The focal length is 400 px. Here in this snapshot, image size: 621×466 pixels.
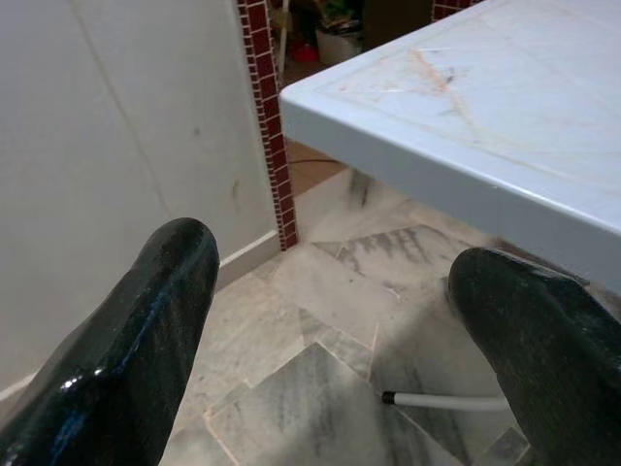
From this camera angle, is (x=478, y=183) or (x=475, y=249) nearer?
(x=475, y=249)

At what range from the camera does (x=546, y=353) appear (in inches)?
2.70

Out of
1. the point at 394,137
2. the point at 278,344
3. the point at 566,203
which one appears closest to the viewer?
the point at 566,203

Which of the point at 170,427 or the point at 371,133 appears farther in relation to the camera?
the point at 371,133

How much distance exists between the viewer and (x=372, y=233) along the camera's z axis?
4.068ft

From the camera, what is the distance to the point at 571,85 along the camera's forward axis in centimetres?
34.0

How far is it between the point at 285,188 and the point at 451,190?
0.84 meters

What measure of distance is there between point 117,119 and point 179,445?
0.69 m

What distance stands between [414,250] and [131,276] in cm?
115.0

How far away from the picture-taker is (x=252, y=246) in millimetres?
1137

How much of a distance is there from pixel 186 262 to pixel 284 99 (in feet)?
1.03

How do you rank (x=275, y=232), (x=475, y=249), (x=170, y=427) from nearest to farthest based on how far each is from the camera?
1. (x=170, y=427)
2. (x=475, y=249)
3. (x=275, y=232)

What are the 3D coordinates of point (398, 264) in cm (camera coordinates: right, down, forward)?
(25.4, 9.4, 113.4)

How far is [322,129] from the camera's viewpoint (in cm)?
34.7

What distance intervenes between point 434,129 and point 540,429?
26.4 cm

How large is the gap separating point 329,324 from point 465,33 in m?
0.74

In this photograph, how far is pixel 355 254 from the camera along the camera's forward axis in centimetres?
118.0

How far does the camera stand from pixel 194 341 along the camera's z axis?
8.7cm

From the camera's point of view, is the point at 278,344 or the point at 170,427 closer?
the point at 170,427

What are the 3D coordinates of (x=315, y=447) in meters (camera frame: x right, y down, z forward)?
(0.012, 0.451, 0.818)

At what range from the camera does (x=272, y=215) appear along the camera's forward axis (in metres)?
1.14

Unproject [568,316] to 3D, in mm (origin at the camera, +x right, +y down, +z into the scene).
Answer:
(44, 14, 66)

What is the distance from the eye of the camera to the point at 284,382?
36.03 inches
